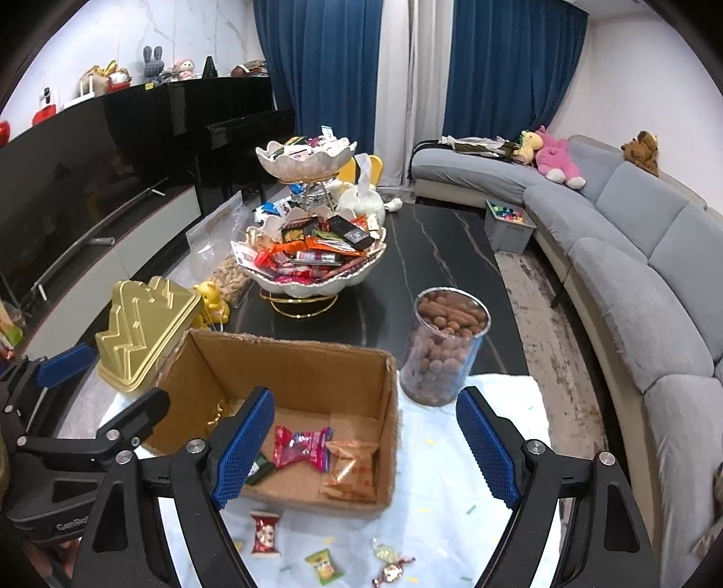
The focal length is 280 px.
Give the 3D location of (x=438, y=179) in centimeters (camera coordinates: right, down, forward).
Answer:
(46.3, -83.1, 158.3)

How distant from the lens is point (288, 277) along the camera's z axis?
44.9 cm

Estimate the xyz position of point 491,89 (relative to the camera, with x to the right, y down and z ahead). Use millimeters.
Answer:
(1067, -1885, 1621)

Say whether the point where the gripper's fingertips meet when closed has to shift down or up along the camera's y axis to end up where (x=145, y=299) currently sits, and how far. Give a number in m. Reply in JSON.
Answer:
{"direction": "up", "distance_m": 0.053}

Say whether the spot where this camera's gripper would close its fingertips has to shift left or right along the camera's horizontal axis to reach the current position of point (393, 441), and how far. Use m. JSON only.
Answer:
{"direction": "right", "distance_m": 0.020}

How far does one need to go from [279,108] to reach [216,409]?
2718 mm

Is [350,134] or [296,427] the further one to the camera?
[350,134]

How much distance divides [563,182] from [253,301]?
2136mm

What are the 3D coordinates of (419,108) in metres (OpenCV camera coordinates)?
(0.457, -1.738, 1.895)

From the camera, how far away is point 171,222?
120.7 centimetres

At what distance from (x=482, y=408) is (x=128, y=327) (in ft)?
1.35

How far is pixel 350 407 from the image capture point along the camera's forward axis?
33.8 centimetres

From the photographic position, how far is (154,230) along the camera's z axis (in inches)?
42.94

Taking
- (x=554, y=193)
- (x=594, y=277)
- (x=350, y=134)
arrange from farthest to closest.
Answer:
(x=350, y=134) → (x=554, y=193) → (x=594, y=277)

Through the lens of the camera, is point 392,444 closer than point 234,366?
Yes

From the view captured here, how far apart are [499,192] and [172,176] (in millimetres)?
2109

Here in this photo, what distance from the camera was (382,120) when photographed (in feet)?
6.37

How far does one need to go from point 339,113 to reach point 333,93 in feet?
0.65

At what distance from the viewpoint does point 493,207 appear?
1.55 meters

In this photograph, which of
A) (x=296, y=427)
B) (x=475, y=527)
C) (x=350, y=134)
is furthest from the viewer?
(x=350, y=134)

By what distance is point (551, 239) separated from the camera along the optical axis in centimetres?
115.6

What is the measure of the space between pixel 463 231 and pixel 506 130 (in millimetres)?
1995

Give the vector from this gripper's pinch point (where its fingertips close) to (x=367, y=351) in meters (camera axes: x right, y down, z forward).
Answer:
(0.001, 0.002, 0.135)

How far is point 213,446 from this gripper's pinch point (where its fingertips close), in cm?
7.6

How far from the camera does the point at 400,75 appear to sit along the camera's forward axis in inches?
65.22

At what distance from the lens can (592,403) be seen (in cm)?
75.8

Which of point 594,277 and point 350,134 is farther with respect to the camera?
point 350,134
